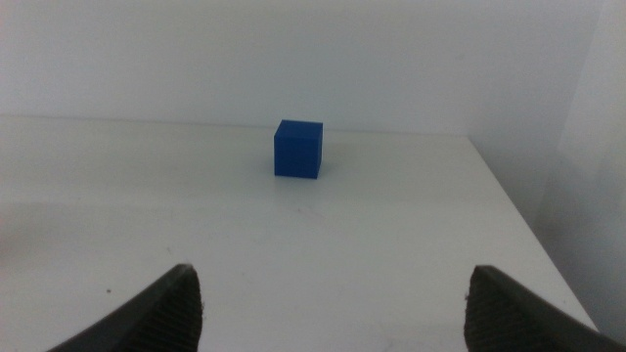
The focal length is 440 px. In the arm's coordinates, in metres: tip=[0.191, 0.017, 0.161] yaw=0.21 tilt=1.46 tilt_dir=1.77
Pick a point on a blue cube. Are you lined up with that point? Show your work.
Blue cube: pixel (297, 148)
Where the gripper would land if lowered vertically: below the image
Gap right in the image ≈ -0.017 m
Gap up in the image ≈ 0.357 m
Image right, in the arm's axes = (cos(yaw), sin(yaw)) = (cos(0.21), sin(0.21)) = (0.978, 0.208)
Image up, in the arm's axes = (-sin(yaw), cos(yaw)) = (-0.208, 0.978)
Move = gap right * image right + gap up * image up = -0.017 * (0.978, 0.208) + 0.357 * (-0.208, 0.978) = (-0.091, 0.346) m
Target = tip + move = (0.191, 0.017) + (-0.091, 0.346) = (0.100, 0.363) m
Distance to move = sqrt((-0.091)^2 + 0.346^2) = 0.358 m
Lined up (within 0.02 m)? 0.358 >= 0.02, so no
